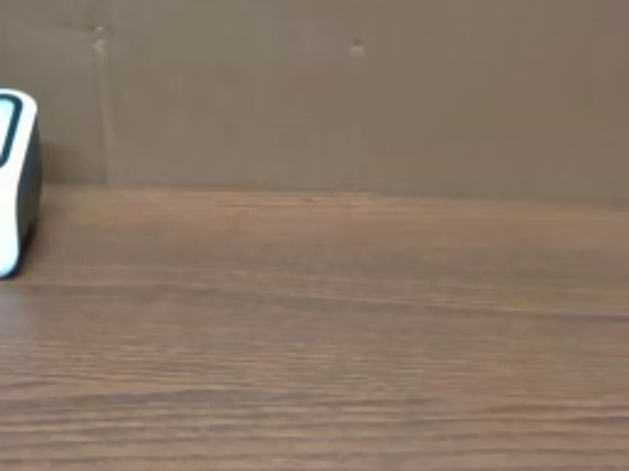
Straight-line distance, the surface at x=55, y=454 to the surface at x=344, y=218?
A) 63.0 cm B) 14.3 cm C) 30.0 cm D) 6.8 cm
C
Straight-line distance, the surface at x=240, y=30 to the surface at x=442, y=403?
A) 9.4 cm B) 31.9 cm C) 17.3 cm D) 5.1 cm
B
Straight-line distance, the surface at x=6, y=405 to the surface at x=75, y=60?
A) 56.2 cm B) 30.1 cm C) 16.1 cm D) 8.6 cm
B
depth check: the surface at x=240, y=30 vs the surface at x=6, y=405, which is farther
A) the surface at x=240, y=30 B) the surface at x=6, y=405
A
What's the distance from my viewpoint to the surface at x=442, y=403?
A) 16.6 cm B) 41.1 cm C) 64.6 cm D) 26.1 cm
B
Compute the depth of the surface at x=55, y=454 in camera coordinates.
A) 265.1 cm B) 36.5 cm C) 136.8 cm D) 70.6 cm
B
How far from the camera would you say the surface at x=35, y=230 is?
A) 35.9 cm B) 56.5 cm
B
How far off is the surface at x=344, y=218 from whoever took this picture?
A) 60.4 cm B) 102.9 cm C) 35.4 cm
A
